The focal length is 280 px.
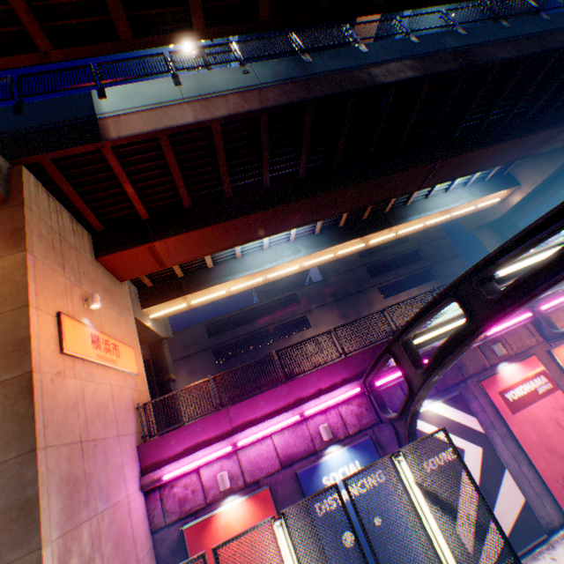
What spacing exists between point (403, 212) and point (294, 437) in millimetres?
16293

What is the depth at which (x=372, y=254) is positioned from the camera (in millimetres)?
36938

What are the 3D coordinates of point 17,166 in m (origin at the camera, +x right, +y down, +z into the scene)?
(-7.44, -3.23, 7.92)

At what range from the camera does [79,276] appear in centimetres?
900

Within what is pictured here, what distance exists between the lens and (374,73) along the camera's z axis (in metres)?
10.9

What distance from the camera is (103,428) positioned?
7.45 meters

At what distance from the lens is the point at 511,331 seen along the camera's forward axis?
440 inches

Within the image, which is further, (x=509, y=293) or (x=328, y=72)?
(x=328, y=72)

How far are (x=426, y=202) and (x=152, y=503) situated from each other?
2193 centimetres

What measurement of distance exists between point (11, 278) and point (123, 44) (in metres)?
6.18

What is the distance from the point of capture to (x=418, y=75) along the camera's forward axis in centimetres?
1102

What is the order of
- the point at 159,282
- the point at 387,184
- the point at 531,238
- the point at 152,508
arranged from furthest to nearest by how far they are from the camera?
the point at 159,282, the point at 387,184, the point at 152,508, the point at 531,238

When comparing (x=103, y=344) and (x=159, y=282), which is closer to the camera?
(x=103, y=344)

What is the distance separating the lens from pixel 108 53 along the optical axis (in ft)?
22.5

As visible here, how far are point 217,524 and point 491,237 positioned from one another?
28922 millimetres

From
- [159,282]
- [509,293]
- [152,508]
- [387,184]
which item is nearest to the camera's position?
[509,293]

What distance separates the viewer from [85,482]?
20.0 feet

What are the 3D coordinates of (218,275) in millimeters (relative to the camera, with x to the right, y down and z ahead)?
(-3732, -391, 16703)

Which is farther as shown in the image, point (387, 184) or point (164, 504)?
point (387, 184)

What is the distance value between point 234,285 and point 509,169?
73.7 ft

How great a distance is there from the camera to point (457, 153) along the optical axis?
47.0 feet

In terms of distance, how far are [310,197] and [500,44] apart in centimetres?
1066

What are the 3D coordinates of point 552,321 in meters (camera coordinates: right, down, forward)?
(11.03, 1.60, 11.48)
